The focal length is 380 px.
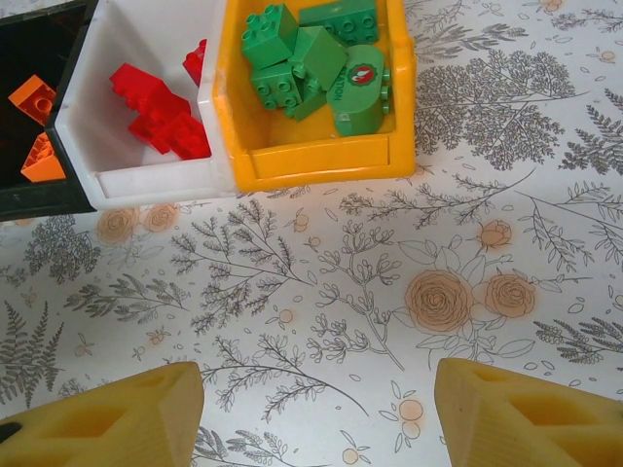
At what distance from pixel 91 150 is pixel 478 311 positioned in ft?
0.948

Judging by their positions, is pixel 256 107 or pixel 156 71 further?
pixel 156 71

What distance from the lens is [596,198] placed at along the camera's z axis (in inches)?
9.18

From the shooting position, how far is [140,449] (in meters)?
0.064

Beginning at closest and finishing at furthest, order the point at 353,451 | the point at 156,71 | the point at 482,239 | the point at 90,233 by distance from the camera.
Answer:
the point at 353,451 → the point at 482,239 → the point at 90,233 → the point at 156,71

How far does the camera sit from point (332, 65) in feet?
0.877

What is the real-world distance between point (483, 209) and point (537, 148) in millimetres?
59

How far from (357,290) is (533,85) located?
0.198m

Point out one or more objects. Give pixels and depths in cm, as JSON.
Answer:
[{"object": "orange-yellow bin", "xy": [311, 161], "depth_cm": 24.7}, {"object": "white bin", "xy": [147, 184], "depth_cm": 27.3}]

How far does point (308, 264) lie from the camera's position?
262 millimetres

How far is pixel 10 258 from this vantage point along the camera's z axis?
33.2 centimetres

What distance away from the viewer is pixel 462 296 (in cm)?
23.0

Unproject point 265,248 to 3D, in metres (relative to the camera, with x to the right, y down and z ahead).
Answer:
(-0.035, 0.011, 0.275)

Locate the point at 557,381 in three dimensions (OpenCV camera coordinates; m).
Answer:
(0.130, 0.080, 0.201)

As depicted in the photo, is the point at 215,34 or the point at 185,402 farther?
the point at 215,34

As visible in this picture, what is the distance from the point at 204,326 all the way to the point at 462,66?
0.907 ft

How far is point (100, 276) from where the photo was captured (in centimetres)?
30.1

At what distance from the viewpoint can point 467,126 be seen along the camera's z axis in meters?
0.274
